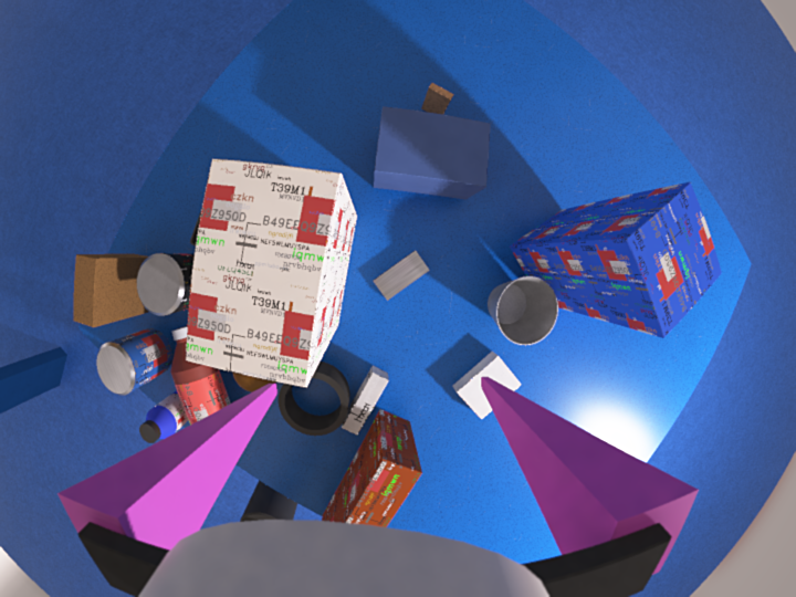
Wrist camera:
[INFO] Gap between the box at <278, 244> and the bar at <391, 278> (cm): 3.7
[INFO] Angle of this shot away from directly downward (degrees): 8
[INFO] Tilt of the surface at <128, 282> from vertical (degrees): 0
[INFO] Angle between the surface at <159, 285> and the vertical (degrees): 90
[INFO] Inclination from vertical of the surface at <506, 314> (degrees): 90
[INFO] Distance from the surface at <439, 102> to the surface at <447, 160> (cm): 10.6
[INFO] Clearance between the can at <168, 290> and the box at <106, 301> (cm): 5.1
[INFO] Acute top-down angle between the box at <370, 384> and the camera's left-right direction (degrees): 61
